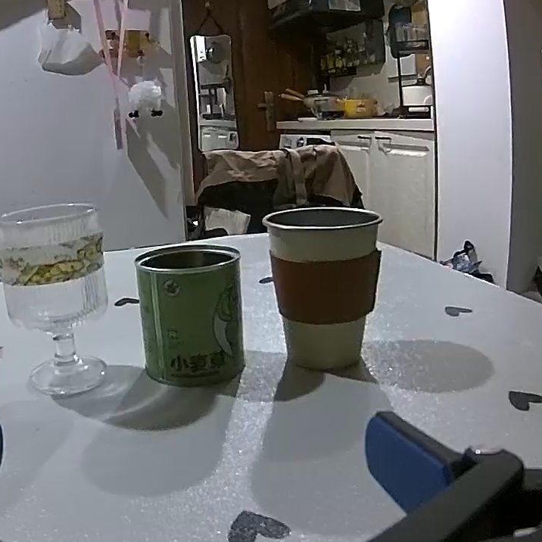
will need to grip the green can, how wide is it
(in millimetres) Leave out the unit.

66

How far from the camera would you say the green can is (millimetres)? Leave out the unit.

356

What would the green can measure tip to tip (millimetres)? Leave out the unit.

103

